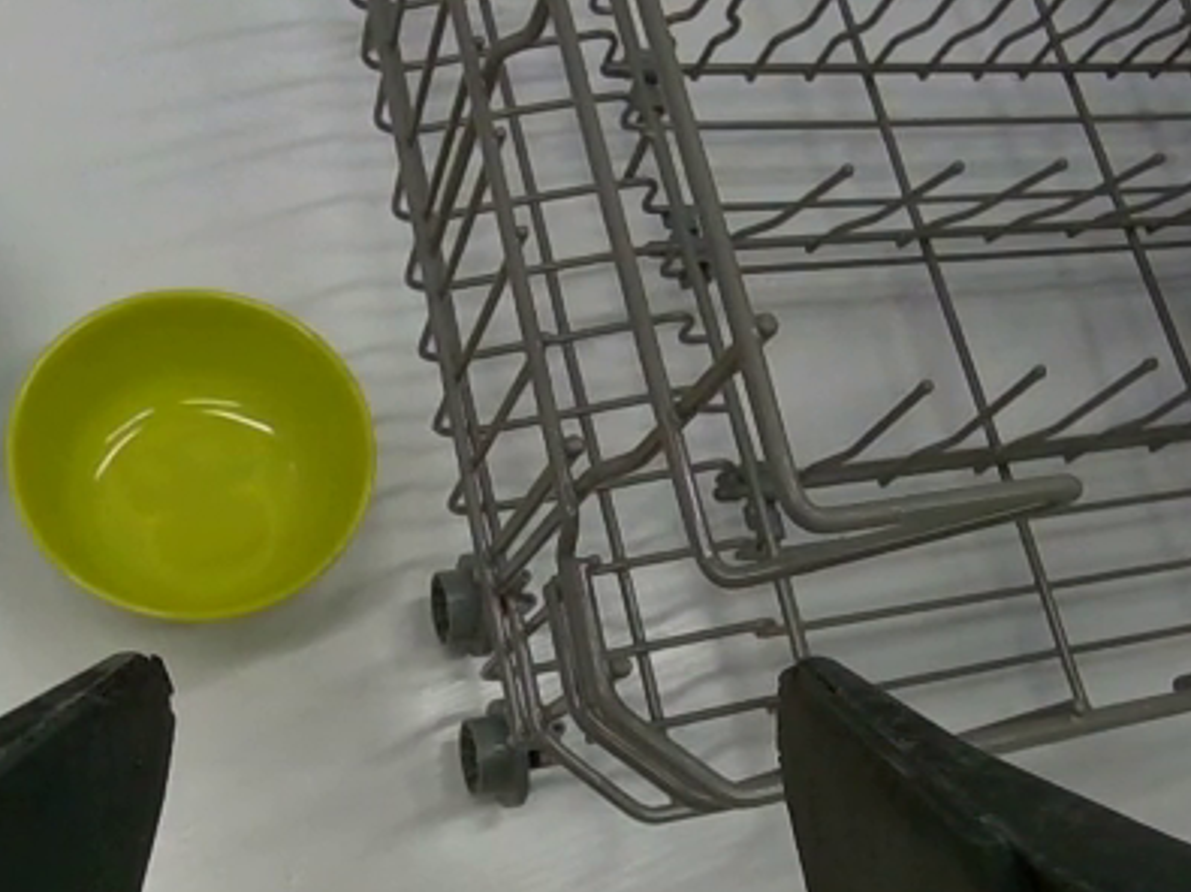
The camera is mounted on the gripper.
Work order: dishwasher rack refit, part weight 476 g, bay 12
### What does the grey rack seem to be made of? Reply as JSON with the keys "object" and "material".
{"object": "grey rack", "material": "metal wire, probably coated"}

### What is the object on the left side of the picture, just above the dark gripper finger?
A yellow-green bowl

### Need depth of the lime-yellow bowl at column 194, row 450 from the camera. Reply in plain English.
The range from the camera to the lime-yellow bowl at column 194, row 450 is 41.3 centimetres.

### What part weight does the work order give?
476 g

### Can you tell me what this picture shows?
A yellow-green bowl sits on a white surface beside a grey wire dish rack with small wheels, with two dark gripper fingers at the bottom of the view.

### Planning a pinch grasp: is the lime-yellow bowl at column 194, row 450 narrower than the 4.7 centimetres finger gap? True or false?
False.

